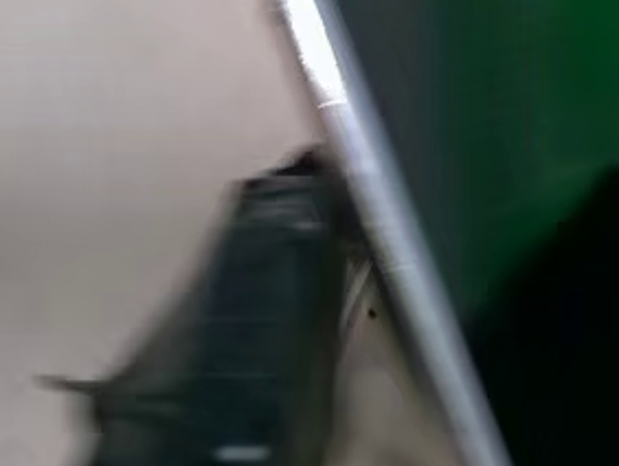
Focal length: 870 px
- the point at (x=411, y=119) depth from viewpoint: 9.2 cm.
- nearer of the point at (x=343, y=328) and the point at (x=77, y=82): The point at (x=343, y=328).
- the point at (x=9, y=42) farther than the point at (x=394, y=231) by: 4.4 cm.
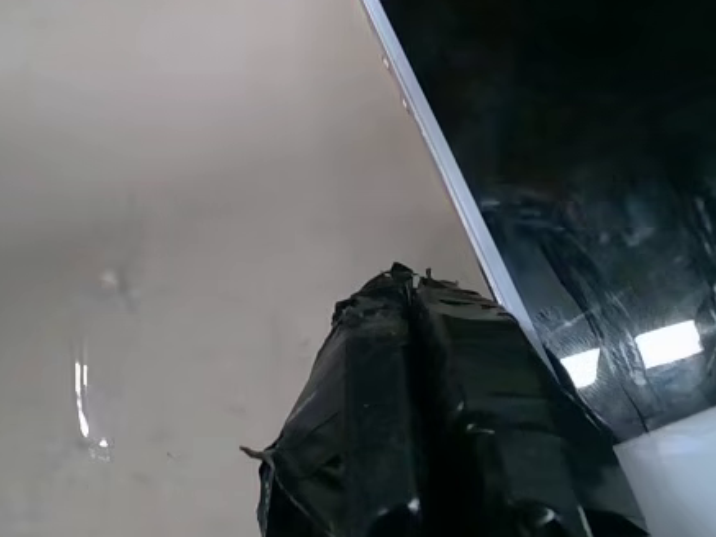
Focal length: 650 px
- the point at (x=515, y=233) depth from viewpoint: 9.7 cm.
- nearer of the point at (x=546, y=197) and the point at (x=264, y=153): The point at (x=546, y=197).
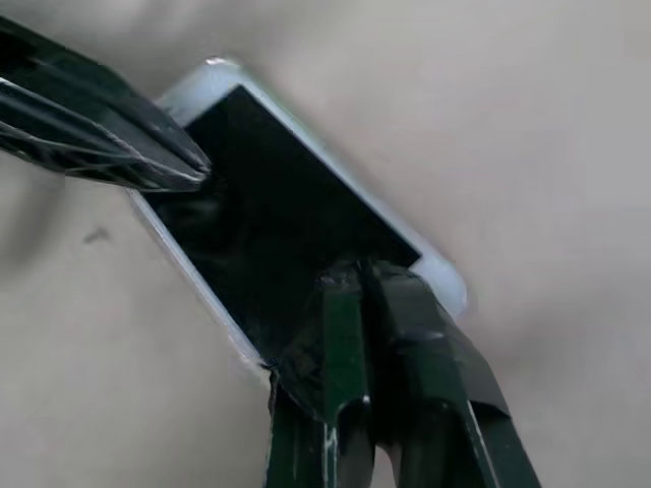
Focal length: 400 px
- the point at (x=290, y=125) depth from viewpoint: 12.9 cm.
- nearer of the point at (x=159, y=34) and the point at (x=102, y=113): The point at (x=102, y=113).
